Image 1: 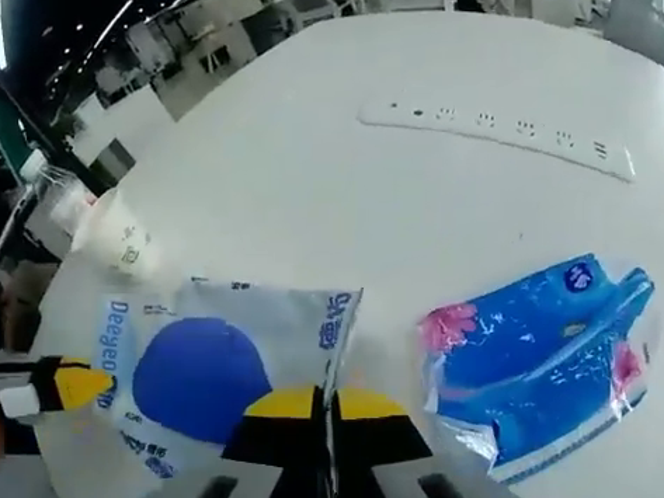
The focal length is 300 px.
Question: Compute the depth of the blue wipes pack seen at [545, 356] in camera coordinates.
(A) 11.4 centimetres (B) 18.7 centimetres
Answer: (A)

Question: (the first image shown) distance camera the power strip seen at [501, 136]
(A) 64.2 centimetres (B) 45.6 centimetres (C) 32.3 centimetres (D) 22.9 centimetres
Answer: (D)

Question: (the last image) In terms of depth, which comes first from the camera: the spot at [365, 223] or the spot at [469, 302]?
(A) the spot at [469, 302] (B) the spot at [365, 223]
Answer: (A)

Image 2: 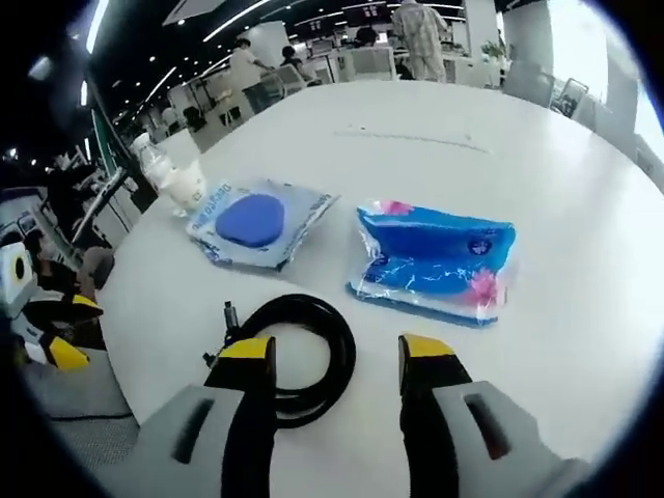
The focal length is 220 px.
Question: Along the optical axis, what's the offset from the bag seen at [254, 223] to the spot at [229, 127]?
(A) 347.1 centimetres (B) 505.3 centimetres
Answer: (A)

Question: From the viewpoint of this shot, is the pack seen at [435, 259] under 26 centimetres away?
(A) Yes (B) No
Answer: (A)

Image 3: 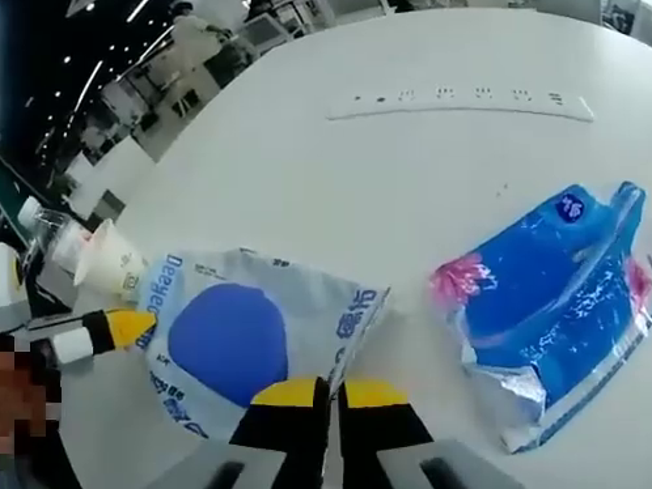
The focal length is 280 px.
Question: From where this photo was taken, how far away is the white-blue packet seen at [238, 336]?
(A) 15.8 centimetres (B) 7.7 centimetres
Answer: (A)

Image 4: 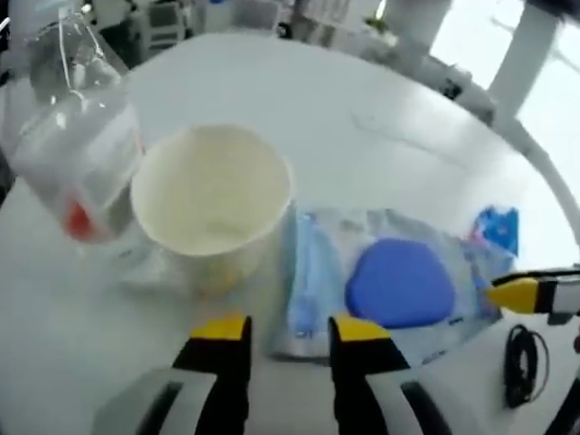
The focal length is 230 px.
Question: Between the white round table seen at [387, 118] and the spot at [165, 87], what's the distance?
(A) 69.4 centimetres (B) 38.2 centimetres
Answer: (B)

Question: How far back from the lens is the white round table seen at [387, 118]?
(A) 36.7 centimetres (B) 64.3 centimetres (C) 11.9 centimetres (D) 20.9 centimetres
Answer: (A)

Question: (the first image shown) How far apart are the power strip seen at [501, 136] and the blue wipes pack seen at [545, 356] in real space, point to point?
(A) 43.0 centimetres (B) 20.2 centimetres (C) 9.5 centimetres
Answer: (B)

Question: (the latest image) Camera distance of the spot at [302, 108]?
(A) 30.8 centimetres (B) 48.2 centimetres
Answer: (A)

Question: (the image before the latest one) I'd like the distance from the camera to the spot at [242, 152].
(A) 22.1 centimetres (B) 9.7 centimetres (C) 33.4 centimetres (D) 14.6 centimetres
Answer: (C)

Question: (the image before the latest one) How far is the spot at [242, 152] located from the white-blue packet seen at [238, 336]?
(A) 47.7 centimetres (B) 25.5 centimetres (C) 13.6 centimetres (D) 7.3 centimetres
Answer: (B)

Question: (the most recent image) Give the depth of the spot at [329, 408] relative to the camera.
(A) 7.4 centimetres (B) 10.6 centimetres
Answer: (B)

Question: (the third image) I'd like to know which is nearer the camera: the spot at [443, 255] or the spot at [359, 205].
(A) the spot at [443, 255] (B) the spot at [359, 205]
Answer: (A)

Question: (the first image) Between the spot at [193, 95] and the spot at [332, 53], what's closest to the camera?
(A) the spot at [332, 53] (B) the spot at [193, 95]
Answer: (A)

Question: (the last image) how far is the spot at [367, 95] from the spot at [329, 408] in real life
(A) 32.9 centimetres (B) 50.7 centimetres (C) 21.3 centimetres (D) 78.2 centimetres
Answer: (B)

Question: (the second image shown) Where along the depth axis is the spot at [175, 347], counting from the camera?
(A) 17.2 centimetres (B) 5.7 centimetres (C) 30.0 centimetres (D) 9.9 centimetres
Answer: (A)

